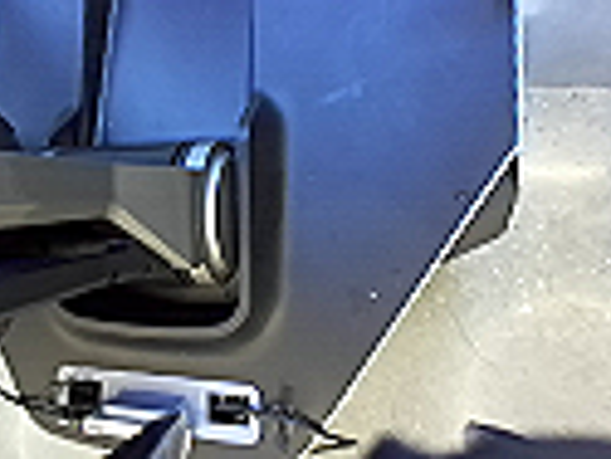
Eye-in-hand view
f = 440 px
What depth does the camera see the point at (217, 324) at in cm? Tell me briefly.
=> Approximately 39 cm.
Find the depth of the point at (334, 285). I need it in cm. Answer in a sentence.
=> I'd estimate 39 cm.
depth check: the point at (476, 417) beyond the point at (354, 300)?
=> yes
